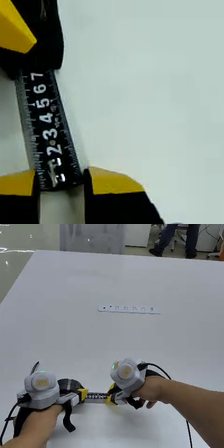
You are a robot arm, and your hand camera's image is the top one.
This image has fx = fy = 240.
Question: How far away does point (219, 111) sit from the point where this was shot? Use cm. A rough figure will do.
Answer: 16 centimetres.

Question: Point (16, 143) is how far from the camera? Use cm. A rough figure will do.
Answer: 14 centimetres.

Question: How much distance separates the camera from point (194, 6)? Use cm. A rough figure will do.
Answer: 20 centimetres.

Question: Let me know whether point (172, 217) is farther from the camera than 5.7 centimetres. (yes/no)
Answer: Yes.

